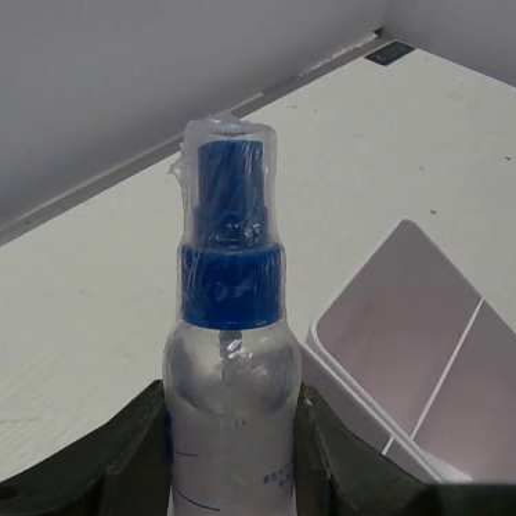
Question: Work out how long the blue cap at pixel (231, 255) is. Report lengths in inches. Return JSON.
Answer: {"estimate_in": 1.5}

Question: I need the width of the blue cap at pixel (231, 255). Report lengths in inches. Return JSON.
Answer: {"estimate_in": 0.7}

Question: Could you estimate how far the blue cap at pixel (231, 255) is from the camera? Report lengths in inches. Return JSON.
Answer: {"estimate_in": 4.4}

